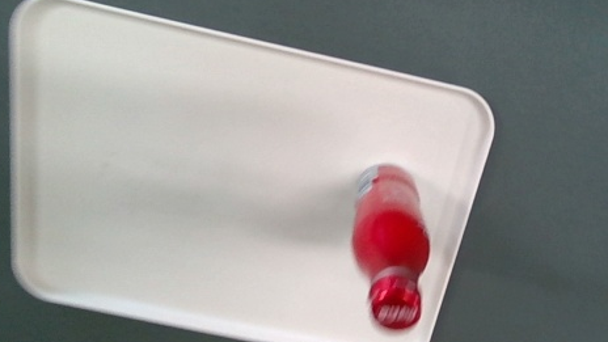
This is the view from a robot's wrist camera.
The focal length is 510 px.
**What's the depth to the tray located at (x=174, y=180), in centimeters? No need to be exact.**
Roughly 43 centimeters

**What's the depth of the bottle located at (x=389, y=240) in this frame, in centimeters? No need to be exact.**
Roughly 30 centimeters

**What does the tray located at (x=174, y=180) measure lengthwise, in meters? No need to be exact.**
Roughly 0.39 meters

